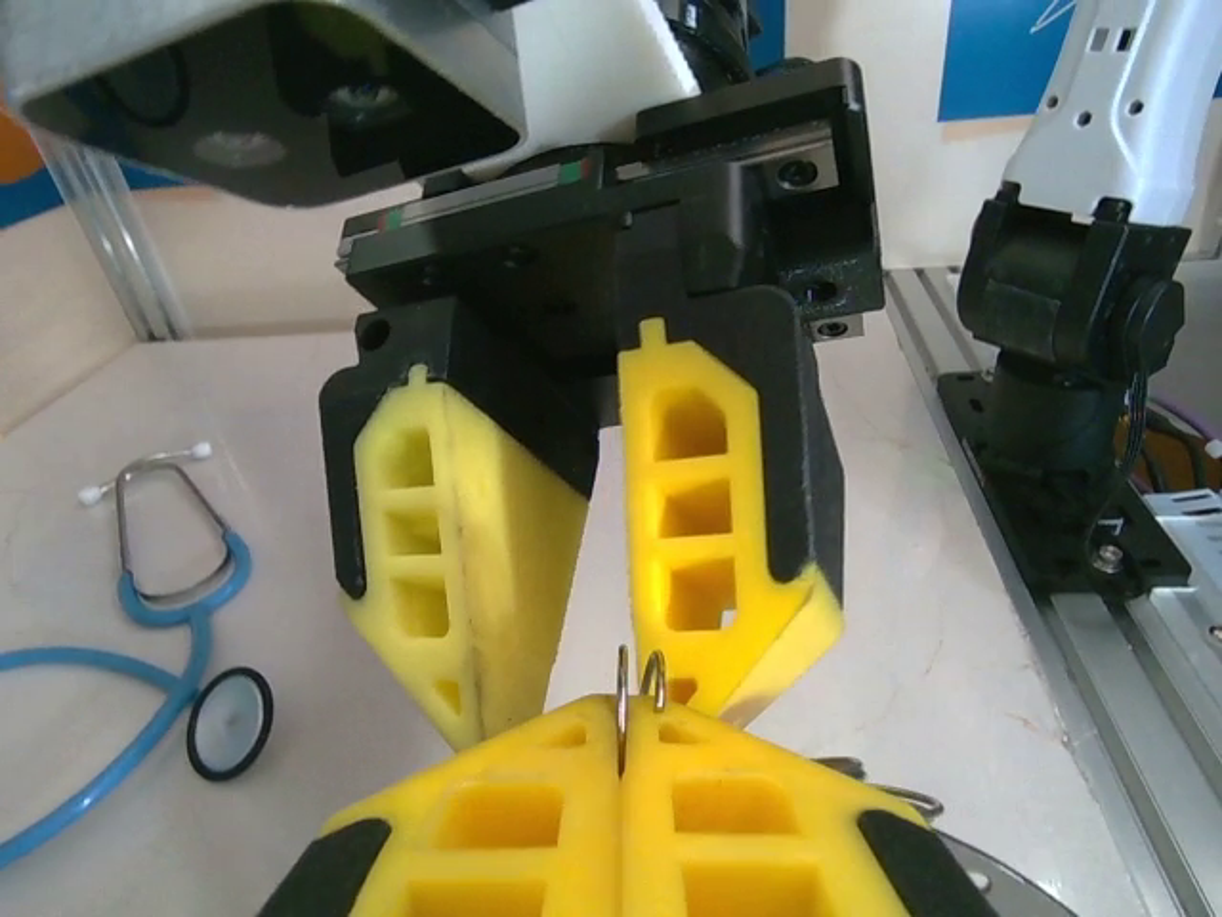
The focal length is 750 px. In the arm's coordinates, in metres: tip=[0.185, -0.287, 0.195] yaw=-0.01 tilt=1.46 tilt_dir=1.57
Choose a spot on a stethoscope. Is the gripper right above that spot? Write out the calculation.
Stethoscope: pixel (231, 711)
Spot straight below the gripper: below the picture
Gap right in the picture ~ -0.191 m
Gap up in the picture ~ 0.154 m
Picture right, in the arm's axes = (cos(yaw), sin(yaw)) = (cos(-0.01), sin(-0.01)) = (1.000, -0.010)
Picture up, in the arm's axes = (-sin(yaw), cos(yaw)) = (0.010, 1.000)
Move = gap right * picture right + gap up * picture up = -0.191 * (1.000, -0.010) + 0.154 * (0.010, 1.000) = (-0.189, 0.156) m
New position = tip + move = (0.185, -0.287) + (-0.189, 0.156) = (-0.004, -0.131) m
Length of the move = sqrt((-0.189)**2 + 0.156**2) = 0.245 m
Lined up (within 0.02 m)? 0.245 >= 0.02, so no
